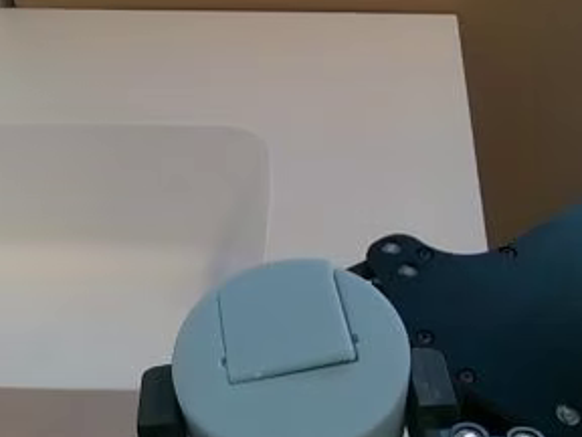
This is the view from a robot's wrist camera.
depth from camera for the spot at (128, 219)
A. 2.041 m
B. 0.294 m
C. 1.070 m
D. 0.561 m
D. 0.561 m
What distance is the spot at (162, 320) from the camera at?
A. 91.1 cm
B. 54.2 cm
B. 54.2 cm
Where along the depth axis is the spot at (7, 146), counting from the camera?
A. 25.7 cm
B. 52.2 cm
B. 52.2 cm
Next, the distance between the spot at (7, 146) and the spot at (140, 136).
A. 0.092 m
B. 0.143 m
A. 0.092 m
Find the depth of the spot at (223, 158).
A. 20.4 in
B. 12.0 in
A. 20.4 in
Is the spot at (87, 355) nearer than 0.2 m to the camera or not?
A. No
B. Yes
A. No
